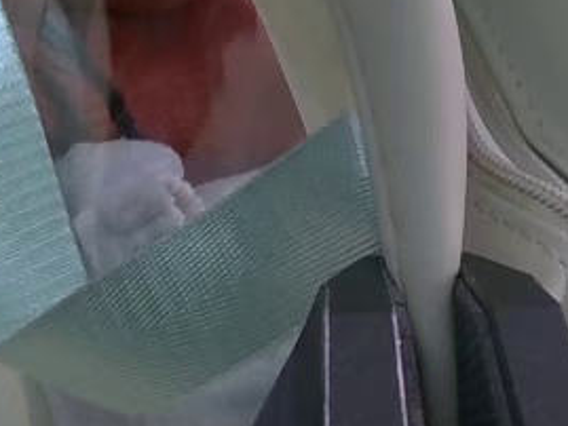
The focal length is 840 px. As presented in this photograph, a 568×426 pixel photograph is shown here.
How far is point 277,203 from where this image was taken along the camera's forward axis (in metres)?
0.103

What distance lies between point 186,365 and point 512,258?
48 mm

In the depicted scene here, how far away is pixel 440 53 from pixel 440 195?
17 mm

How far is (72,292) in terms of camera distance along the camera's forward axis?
0.421 feet

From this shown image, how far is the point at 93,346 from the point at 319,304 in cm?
5.5

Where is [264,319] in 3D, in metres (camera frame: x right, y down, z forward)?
(-0.002, 0.014, 0.111)

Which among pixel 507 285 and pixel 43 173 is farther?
pixel 43 173

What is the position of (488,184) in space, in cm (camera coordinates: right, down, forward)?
(2.7, -0.4, 10.7)

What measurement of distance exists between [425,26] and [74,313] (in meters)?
0.064

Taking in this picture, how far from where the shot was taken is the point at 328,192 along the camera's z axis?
98 mm

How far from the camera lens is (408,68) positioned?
0.300 ft

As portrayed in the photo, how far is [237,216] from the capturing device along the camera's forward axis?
0.351 ft

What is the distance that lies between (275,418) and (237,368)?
0.173 ft

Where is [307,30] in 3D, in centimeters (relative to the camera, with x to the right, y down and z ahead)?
(0.3, -2.2, 10.1)

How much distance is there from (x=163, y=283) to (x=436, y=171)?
4.4cm

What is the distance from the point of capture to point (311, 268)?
0.338ft

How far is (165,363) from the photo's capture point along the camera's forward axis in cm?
12.0

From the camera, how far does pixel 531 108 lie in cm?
12.3

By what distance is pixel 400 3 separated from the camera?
3.70 inches
